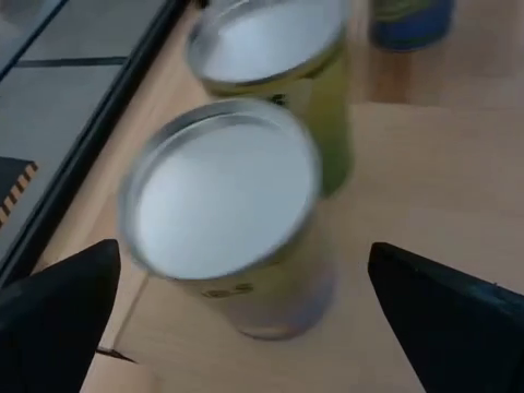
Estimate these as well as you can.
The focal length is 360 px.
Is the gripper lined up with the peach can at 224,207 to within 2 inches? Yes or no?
Yes.
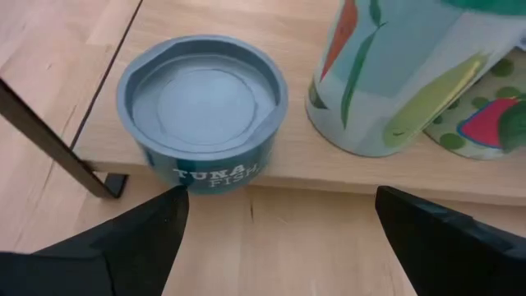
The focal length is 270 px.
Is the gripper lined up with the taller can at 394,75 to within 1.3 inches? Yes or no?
No.
